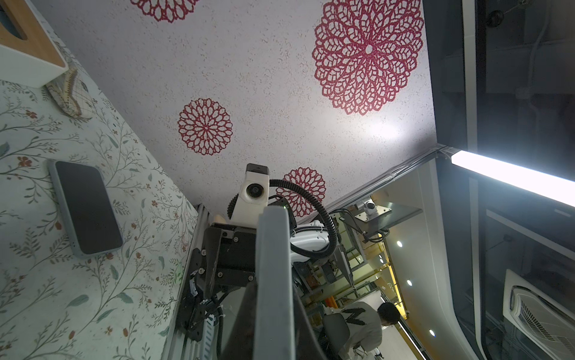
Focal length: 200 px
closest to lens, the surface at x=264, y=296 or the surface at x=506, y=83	The surface at x=264, y=296
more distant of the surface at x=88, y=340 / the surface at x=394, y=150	The surface at x=394, y=150
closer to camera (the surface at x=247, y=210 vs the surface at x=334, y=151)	The surface at x=247, y=210
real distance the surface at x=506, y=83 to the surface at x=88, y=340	106.4 in
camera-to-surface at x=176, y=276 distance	17.5 in
